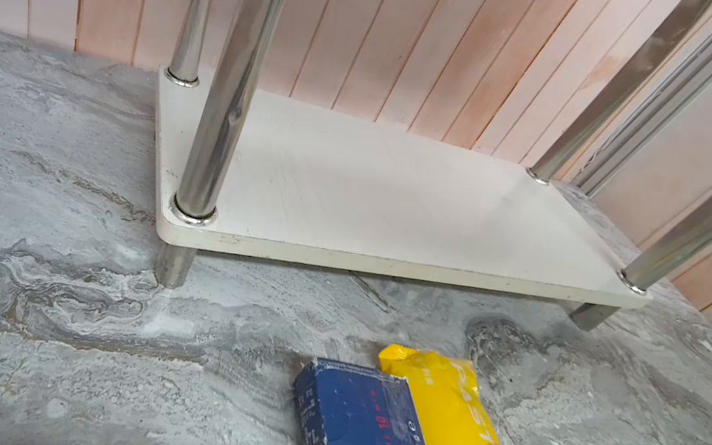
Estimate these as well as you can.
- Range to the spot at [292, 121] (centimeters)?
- ~40.7 centimeters.
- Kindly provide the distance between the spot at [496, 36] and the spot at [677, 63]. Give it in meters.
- ~0.354 meters.
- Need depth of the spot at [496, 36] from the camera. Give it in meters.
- ~0.682 meters.
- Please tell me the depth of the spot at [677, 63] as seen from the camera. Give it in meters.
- ~0.848 meters.
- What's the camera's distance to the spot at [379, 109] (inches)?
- ~27.0 inches.
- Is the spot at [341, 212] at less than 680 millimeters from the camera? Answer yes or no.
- Yes.
